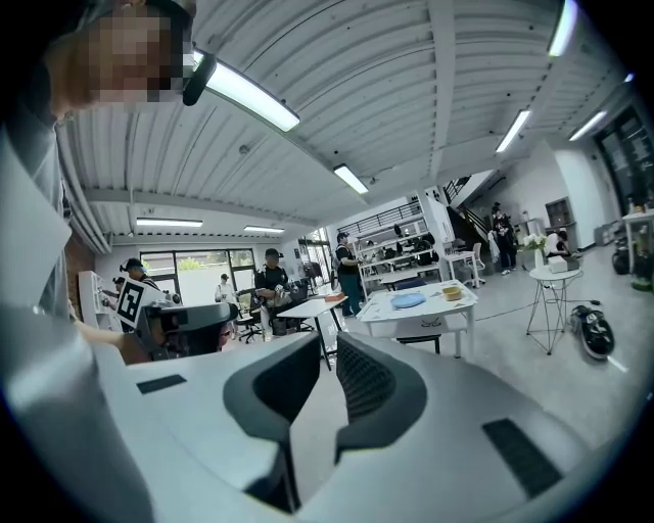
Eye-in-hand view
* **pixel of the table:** column 441, row 313
